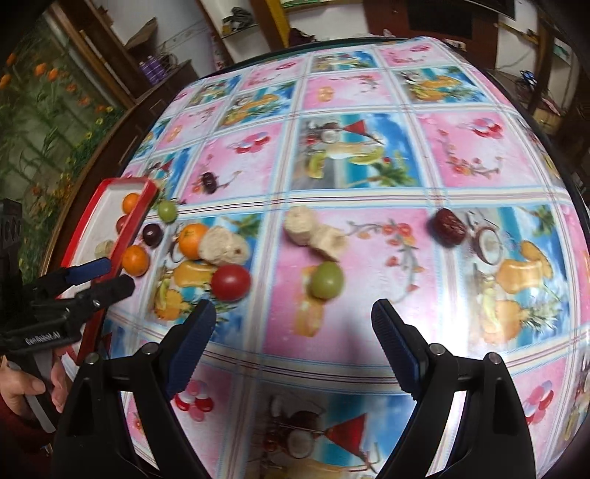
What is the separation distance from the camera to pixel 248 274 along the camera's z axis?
166mm

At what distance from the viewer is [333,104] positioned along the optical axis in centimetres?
26.0

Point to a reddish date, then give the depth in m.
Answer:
(448,227), 0.136 m

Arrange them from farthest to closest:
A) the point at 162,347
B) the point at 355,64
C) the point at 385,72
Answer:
1. the point at 355,64
2. the point at 385,72
3. the point at 162,347

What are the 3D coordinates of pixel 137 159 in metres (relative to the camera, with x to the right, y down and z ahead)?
(-0.322, -0.173, 0.368)

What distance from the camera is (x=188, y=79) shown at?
1182 millimetres

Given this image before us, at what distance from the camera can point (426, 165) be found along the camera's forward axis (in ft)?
0.593

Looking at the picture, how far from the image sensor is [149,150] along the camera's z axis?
368 mm

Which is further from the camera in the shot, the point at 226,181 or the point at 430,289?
the point at 226,181

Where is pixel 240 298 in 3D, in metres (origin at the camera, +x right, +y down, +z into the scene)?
(-0.042, 0.045, 0.178)

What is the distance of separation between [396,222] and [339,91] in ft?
0.755

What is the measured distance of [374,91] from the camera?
0.834 ft

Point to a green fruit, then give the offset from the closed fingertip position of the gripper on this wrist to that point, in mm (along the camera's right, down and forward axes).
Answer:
(326, 280), offset (21, -12, 15)

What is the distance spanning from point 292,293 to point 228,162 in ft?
0.608

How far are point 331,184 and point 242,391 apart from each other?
19.1cm

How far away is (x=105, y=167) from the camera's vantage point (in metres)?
0.819

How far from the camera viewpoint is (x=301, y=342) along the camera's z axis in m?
0.150

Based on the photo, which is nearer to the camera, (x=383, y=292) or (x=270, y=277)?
(x=383, y=292)

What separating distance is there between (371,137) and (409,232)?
118mm
